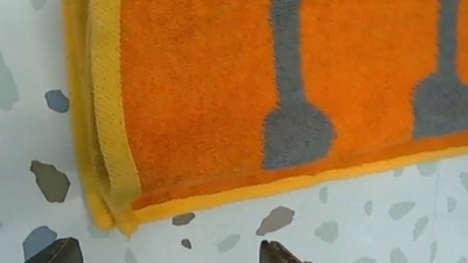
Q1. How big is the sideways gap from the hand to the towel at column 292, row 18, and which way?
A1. right 4 centimeters

